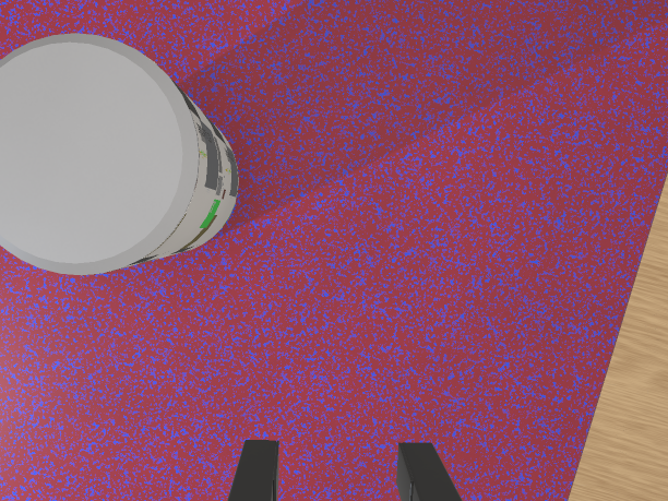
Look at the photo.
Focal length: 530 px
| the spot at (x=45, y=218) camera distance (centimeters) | 15.6 |
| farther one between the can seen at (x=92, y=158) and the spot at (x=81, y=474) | spot at (x=81, y=474) |
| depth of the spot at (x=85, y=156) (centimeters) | 15.6 |
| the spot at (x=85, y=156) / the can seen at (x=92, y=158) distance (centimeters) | 0.2 |
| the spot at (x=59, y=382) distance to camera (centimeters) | 26.8 |
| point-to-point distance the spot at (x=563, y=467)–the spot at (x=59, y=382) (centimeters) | 26.6 |
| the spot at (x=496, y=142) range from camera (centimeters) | 27.4 |
